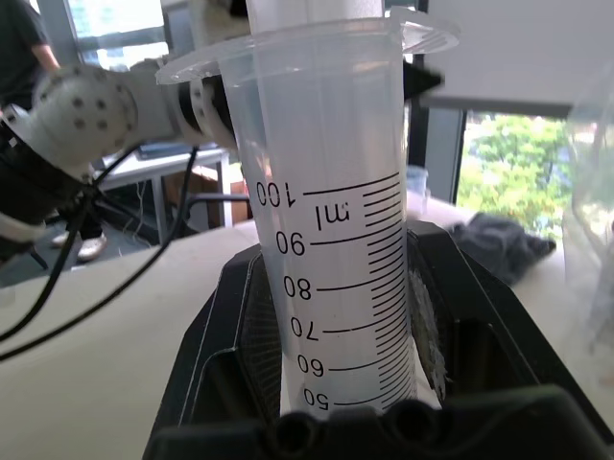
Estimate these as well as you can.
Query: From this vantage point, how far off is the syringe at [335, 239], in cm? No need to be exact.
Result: about 8 cm
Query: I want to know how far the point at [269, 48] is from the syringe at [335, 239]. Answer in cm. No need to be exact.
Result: about 4 cm
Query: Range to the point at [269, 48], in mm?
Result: about 68 mm
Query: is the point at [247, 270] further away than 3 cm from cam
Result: yes
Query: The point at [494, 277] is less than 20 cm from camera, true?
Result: yes
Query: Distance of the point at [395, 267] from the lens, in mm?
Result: about 82 mm
